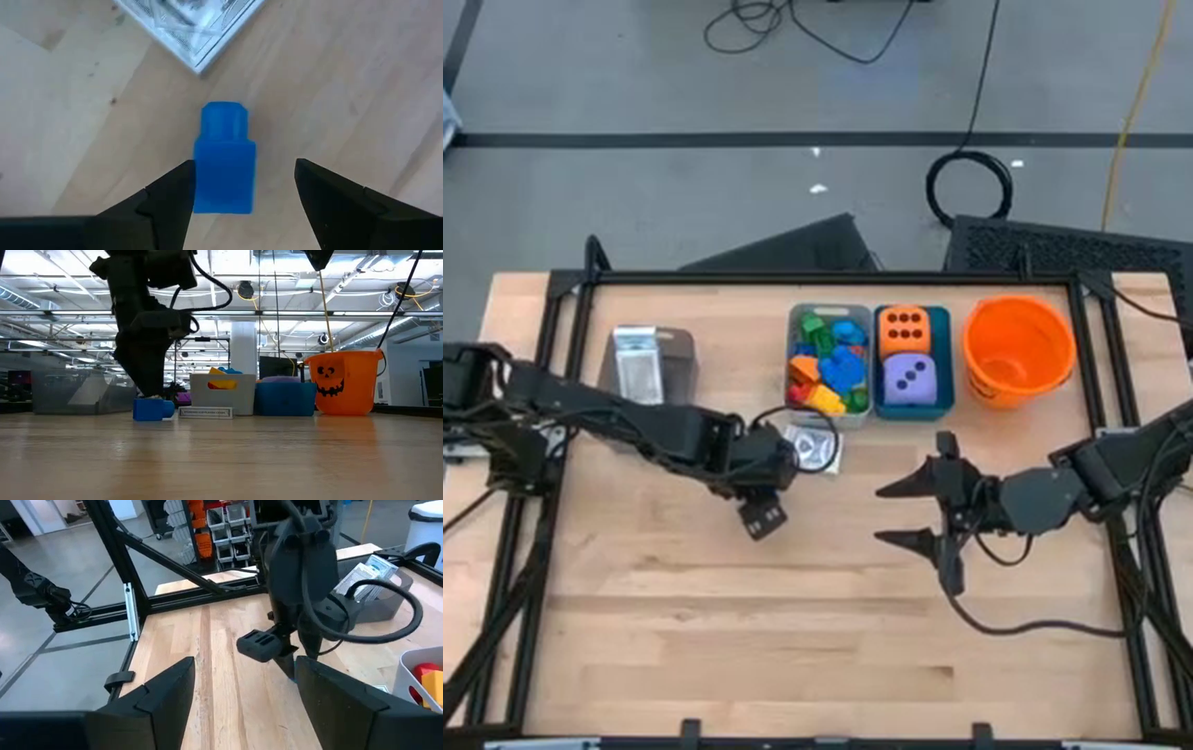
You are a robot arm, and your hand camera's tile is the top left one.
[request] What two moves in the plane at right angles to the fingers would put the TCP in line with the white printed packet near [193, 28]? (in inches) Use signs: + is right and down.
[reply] -1.0, -2.5
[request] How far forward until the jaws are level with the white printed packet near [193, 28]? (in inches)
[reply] 1.3
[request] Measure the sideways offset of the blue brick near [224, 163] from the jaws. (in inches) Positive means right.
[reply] -0.4
